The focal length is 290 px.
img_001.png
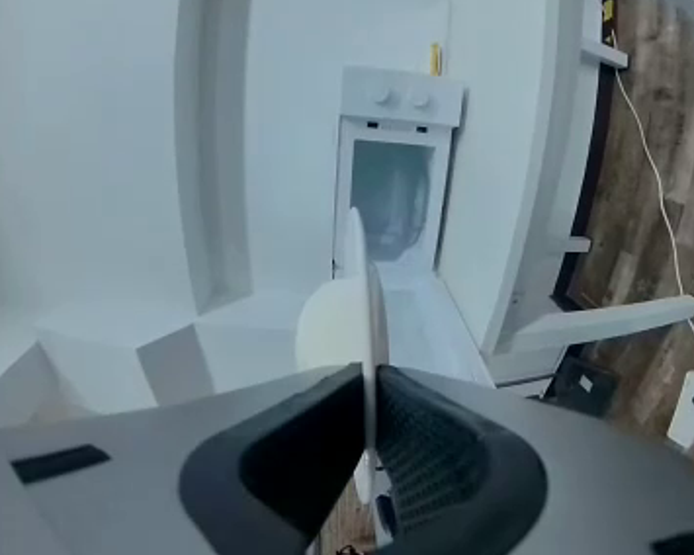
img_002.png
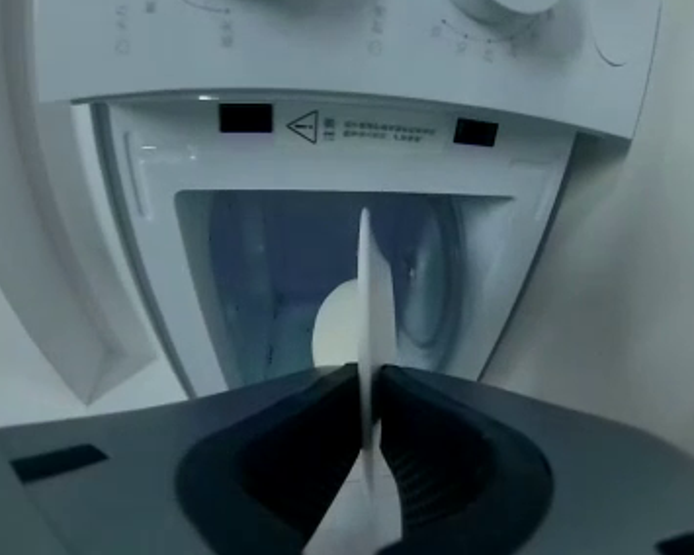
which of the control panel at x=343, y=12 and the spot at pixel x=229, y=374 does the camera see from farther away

spot at pixel x=229, y=374

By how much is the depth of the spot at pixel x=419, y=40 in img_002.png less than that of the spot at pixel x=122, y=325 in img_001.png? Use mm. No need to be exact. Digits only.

829

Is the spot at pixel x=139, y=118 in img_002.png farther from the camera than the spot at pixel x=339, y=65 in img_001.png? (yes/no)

no

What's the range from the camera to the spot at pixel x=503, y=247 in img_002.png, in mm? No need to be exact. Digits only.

173

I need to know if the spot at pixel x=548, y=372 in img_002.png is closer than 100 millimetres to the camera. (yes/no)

no

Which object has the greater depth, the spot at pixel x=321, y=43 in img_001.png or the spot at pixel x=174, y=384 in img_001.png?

spot at pixel x=174, y=384 in img_001.png

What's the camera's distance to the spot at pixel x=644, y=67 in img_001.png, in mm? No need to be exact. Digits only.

542

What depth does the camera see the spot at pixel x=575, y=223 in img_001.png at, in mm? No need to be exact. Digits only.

969

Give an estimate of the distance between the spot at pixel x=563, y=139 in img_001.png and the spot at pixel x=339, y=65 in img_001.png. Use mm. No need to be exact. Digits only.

701

